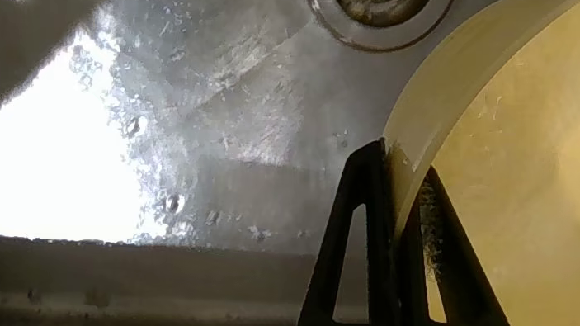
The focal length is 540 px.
closer to viewer the spot at (26, 57) vs the spot at (299, 111) = spot at (26, 57)
depth reading for the wet sink located at (49, 163) (cm) = 34.3
the spot at (215, 20)/the spot at (255, 257) farther from lens = spot at (255, 257)
